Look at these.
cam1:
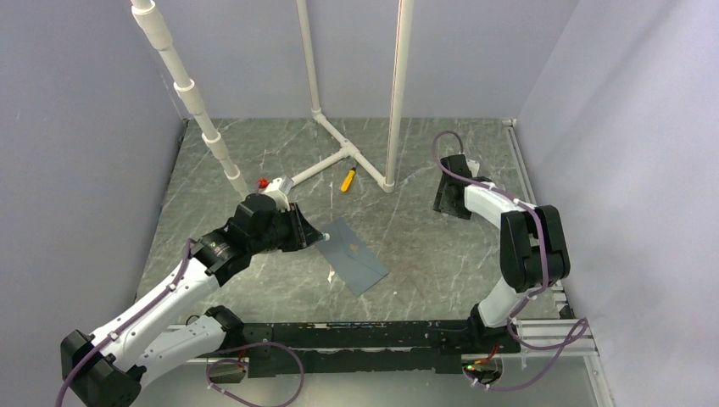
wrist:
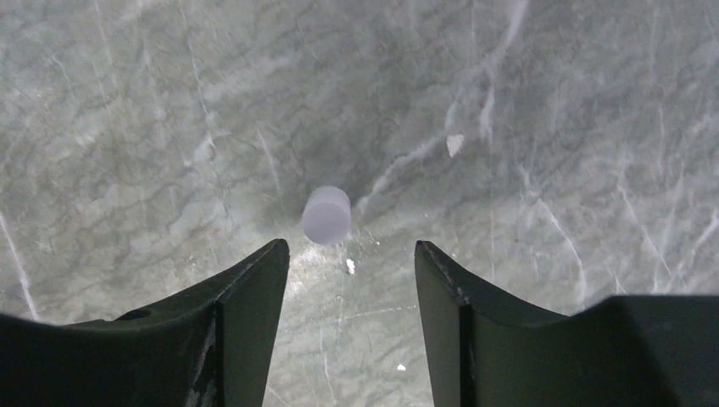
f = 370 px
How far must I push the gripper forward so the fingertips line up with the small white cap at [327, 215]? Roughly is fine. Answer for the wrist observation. about 1 centimeter
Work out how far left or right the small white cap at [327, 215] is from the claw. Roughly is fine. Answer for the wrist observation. left 1 centimeter
